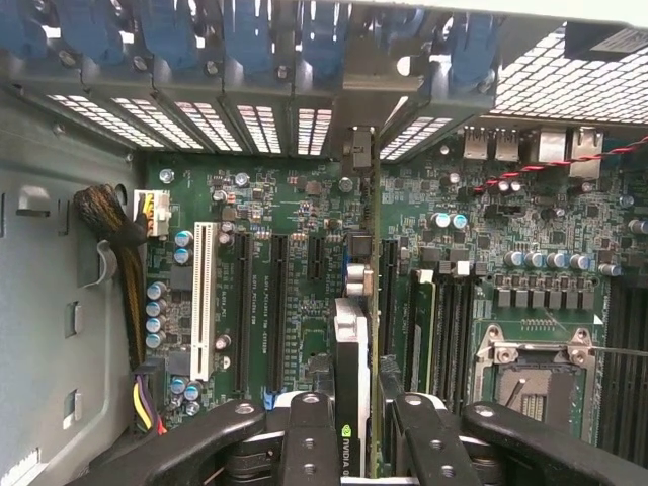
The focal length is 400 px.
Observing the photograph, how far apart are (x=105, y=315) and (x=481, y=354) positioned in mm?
207

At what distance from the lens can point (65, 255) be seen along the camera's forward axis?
159 mm

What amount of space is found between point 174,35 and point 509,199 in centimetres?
19.9

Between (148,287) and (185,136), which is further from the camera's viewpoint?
(148,287)

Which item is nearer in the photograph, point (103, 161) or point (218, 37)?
point (218, 37)

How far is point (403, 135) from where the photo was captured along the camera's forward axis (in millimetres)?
160

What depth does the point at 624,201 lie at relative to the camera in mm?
238

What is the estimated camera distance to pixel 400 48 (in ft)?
0.36

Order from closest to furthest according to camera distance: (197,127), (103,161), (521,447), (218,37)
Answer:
(521,447) → (218,37) → (197,127) → (103,161)

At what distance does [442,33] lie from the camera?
0.11 meters

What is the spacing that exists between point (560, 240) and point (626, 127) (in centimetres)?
6.9

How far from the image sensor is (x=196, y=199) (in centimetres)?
22.3

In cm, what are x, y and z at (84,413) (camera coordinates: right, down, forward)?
(-10.8, 7.5, 17.9)

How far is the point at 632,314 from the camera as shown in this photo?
0.788ft

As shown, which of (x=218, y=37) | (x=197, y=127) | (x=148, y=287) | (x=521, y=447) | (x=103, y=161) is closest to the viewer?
(x=521, y=447)

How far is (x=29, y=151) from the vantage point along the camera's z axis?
0.442 feet

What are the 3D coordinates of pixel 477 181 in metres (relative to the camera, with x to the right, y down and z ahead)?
(0.090, -0.038, 0.231)

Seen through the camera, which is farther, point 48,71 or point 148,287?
point 148,287

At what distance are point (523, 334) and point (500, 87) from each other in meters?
0.15

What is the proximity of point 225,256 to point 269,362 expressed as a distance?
0.217 ft

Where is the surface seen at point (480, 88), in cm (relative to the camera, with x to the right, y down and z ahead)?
(4.8, -4.8, 12.0)

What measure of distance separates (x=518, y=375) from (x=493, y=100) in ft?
0.59

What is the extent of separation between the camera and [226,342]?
22.5cm
